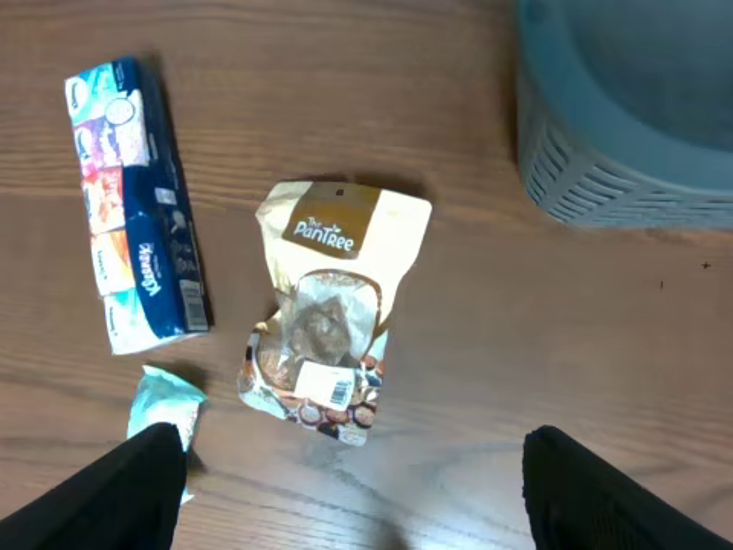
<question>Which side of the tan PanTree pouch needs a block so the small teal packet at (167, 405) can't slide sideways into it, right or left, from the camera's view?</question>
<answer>left</answer>
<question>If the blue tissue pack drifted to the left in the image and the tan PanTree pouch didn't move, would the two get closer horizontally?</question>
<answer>no</answer>
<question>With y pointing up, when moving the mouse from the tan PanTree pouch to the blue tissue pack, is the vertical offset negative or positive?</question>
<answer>positive</answer>
